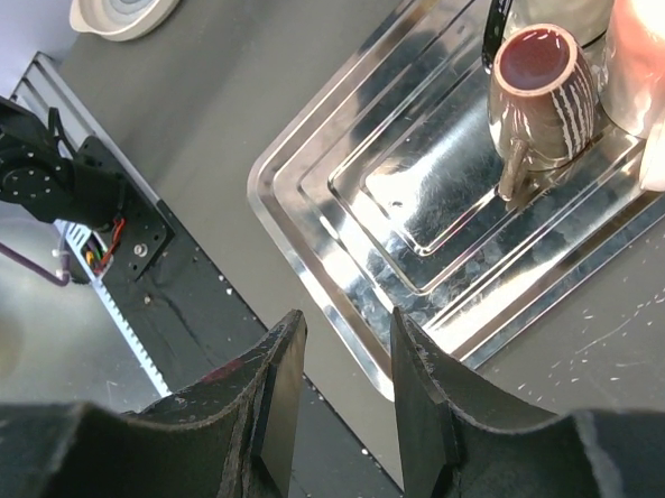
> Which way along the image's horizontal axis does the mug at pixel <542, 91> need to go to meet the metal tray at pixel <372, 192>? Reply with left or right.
Left
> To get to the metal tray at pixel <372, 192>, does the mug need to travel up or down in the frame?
Down
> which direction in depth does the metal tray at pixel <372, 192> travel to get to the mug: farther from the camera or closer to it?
Closer
